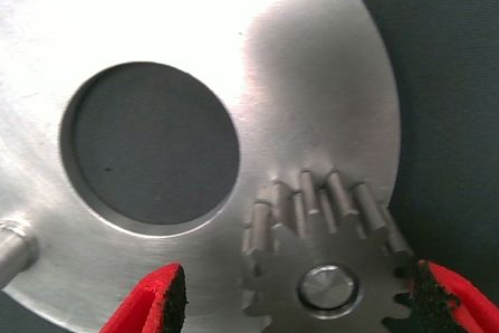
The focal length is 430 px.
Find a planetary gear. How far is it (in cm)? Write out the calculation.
Location: (324, 276)
Edges: (247, 265), (404, 265)
Size in the image = 404 − 247 = 157 px
Real size ≈ 3.5 cm
Depth = focal length × real size / size in the image = 430 × 3.5 / 157 = 9.6 cm
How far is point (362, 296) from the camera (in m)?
0.10
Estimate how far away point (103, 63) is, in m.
0.11
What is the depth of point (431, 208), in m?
0.13
